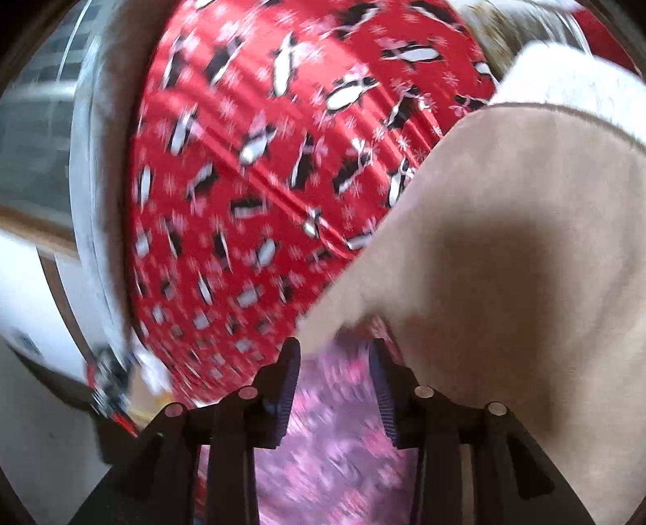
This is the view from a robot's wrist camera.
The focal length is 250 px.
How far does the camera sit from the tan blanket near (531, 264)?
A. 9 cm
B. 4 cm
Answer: A.
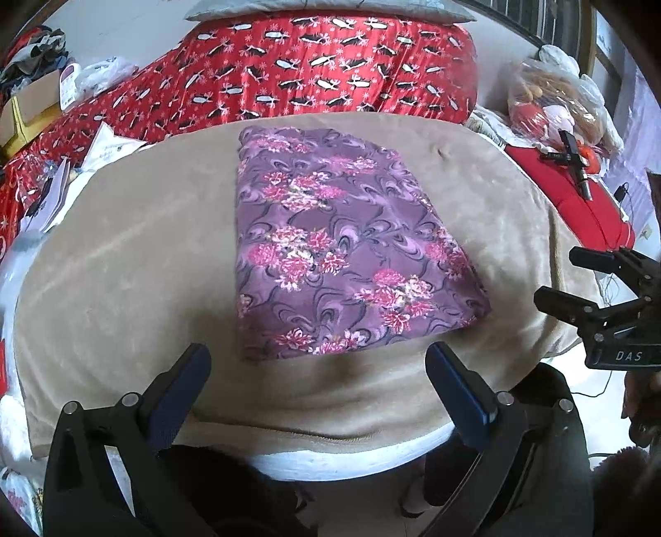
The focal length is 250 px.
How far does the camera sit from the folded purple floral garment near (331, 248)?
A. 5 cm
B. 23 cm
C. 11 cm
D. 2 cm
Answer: B.
